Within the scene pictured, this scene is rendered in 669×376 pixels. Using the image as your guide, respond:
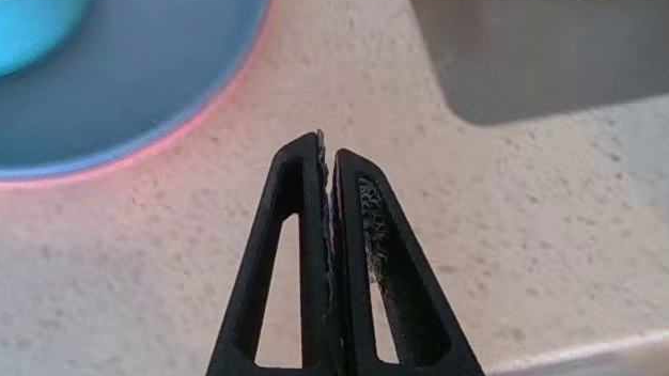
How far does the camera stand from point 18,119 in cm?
29.3

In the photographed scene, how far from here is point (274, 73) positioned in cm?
31.3

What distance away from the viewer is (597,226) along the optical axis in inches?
11.35

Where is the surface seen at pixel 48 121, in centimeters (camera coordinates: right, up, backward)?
(-12.7, 3.0, -29.4)

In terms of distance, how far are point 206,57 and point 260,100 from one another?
3.0 cm

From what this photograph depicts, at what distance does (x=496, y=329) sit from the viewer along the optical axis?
0.881 feet

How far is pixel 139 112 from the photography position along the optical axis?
29.6 cm

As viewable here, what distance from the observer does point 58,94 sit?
0.301 metres

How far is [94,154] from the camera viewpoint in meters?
0.264

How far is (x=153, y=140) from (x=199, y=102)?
24 mm

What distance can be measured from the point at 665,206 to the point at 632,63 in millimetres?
317

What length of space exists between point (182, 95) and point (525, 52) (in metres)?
0.359

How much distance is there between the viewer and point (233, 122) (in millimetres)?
302

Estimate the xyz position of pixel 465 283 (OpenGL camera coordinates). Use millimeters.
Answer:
(49, -37, -276)

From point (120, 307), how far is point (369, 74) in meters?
0.148

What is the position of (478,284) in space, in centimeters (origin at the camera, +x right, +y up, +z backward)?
(5.4, -3.7, -27.6)

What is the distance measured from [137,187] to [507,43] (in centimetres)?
37.9

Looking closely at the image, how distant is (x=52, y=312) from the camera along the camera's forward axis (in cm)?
26.4
